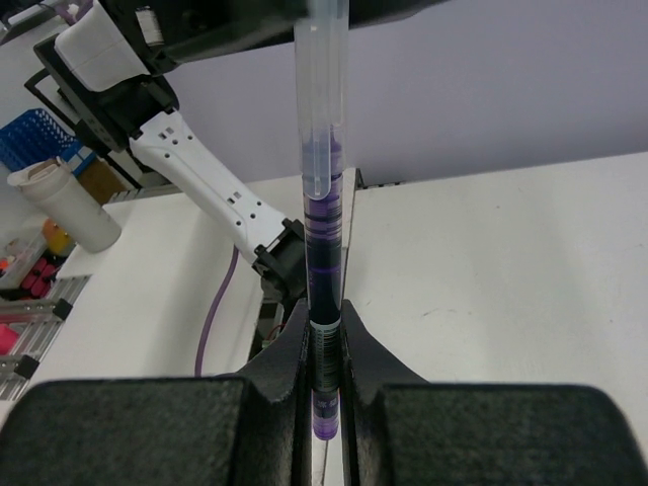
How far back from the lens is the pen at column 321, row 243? 9.3 cm.
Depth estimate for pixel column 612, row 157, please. 60.8 cm.
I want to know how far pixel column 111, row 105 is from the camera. 41.2 cm.
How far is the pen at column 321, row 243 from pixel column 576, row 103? 66.8 cm.
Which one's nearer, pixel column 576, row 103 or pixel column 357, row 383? Pixel column 357, row 383.
